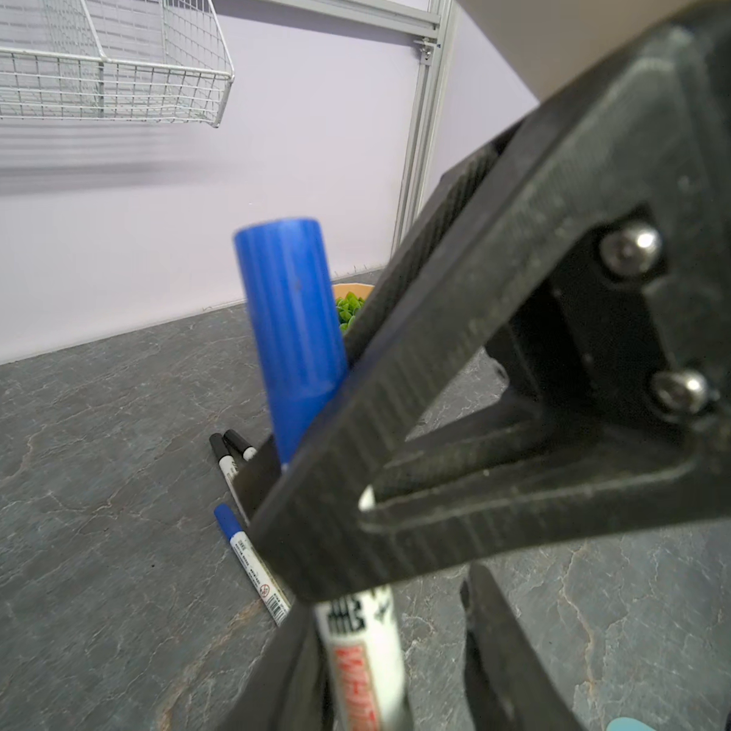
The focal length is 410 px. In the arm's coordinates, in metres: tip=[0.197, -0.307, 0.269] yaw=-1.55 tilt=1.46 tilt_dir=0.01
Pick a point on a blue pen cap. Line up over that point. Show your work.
Blue pen cap: at (281, 247)
Where the gripper would land: (388, 597)
Offset right in the picture ≈ -0.028 m
Offset up in the picture ≈ 0.012 m
Picture right, in the arm's axes = (cos(yaw), sin(yaw)) = (cos(-1.55), sin(-1.55)) = (0.021, -1.000)
Picture up, in the arm's axes = (-sin(yaw), cos(yaw)) = (1.000, 0.021)
Move = offset right × picture right + offset up × picture up = -0.028 × (0.021, -1.000) + 0.012 × (1.000, 0.021) = (0.011, 0.028) m
Target = tip + move = (0.197, -0.307) + (0.011, 0.028) = (0.208, -0.279) m
Length of the move = √(0.011² + 0.028²) = 0.030 m
Lined up to begin with (within 0.02 m)? 0.030 ≥ 0.02, so no
